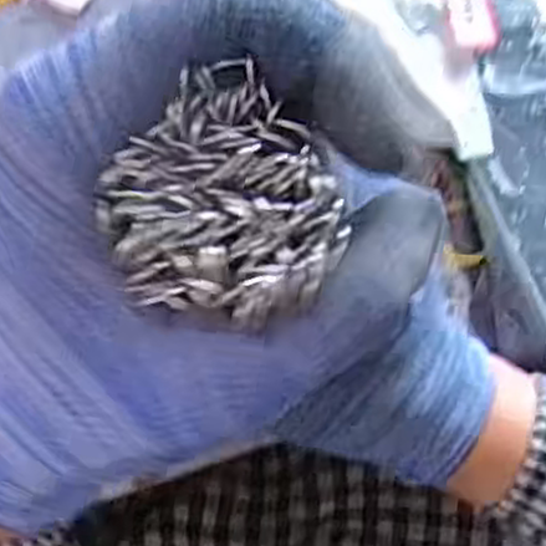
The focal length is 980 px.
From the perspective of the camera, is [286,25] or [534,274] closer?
[286,25]

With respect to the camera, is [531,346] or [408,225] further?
[531,346]

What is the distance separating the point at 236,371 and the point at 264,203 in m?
0.031

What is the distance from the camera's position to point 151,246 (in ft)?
0.576

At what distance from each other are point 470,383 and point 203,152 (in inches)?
6.89

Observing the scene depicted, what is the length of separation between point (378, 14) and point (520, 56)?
6.7 cm

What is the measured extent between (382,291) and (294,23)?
0.052 metres

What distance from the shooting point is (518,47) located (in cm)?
44.4

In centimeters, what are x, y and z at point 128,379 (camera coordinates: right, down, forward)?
(-2.8, 2.1, 18.6)

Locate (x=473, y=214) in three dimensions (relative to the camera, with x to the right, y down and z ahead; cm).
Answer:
(8.7, -2.5, 43.0)

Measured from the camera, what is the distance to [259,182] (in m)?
0.182

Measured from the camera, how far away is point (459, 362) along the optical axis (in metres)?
0.330

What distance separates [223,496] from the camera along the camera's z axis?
48.8cm

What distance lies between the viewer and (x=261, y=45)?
0.184m

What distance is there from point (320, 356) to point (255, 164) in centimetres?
3.8

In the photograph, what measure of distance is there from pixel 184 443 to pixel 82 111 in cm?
6.6

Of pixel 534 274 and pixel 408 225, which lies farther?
pixel 534 274

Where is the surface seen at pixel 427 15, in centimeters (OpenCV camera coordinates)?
(6.6, -11.0, 43.6)

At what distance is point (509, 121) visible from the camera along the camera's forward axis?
43.8cm

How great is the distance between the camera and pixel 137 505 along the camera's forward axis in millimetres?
469

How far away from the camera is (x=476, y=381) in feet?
1.078
